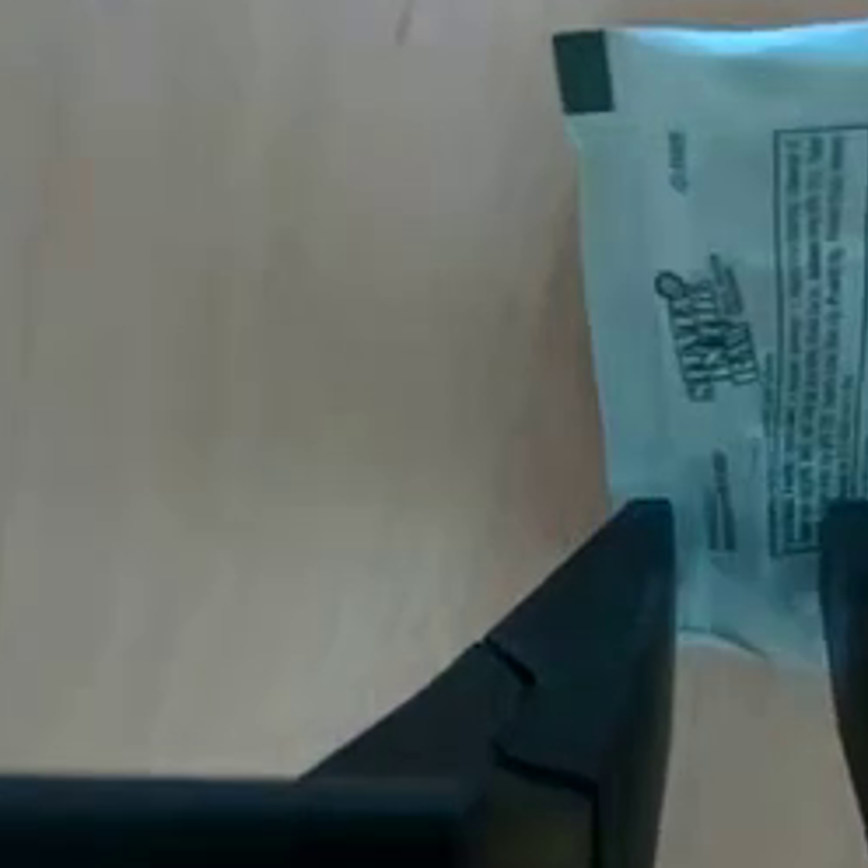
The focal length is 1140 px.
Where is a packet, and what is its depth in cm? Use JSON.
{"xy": [789, 148], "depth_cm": 9.0}
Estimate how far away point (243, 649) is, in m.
0.11
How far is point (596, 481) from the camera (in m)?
0.10
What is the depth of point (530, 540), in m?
0.11
